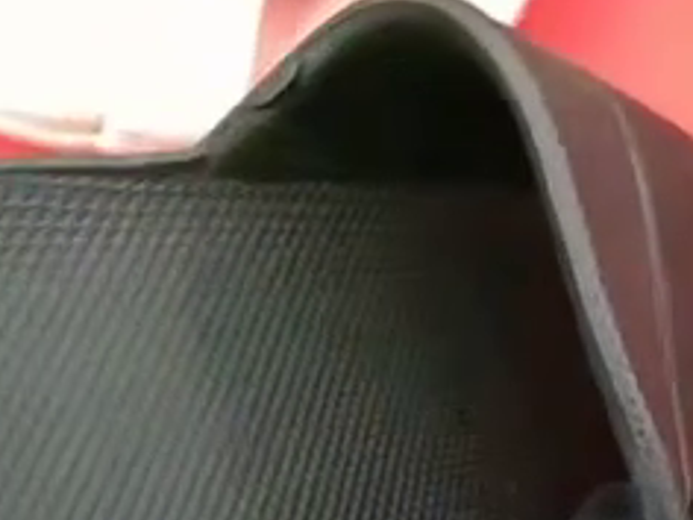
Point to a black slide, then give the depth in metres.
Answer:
(80, 406), 0.157 metres

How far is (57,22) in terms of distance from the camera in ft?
0.628

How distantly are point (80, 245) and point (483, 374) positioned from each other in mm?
67

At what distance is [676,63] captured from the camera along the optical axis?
0.230 m

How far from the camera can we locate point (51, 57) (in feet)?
0.636

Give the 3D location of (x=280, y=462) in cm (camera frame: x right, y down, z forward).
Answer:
(-1.0, 3.2, 15.6)

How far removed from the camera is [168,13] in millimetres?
191

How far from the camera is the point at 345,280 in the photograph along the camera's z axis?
0.168 m

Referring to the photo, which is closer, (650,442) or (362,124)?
(650,442)

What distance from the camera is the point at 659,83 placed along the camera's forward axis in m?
0.230

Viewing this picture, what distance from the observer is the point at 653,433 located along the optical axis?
8.6 centimetres

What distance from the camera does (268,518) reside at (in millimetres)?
152

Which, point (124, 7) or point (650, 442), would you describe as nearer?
point (650, 442)

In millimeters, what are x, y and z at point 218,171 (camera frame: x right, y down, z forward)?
(-19, -14, 166)

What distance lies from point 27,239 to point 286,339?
0.041 meters

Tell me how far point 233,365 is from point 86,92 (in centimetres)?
6.6

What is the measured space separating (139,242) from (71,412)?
2.9 cm

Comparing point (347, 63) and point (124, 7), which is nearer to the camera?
point (347, 63)
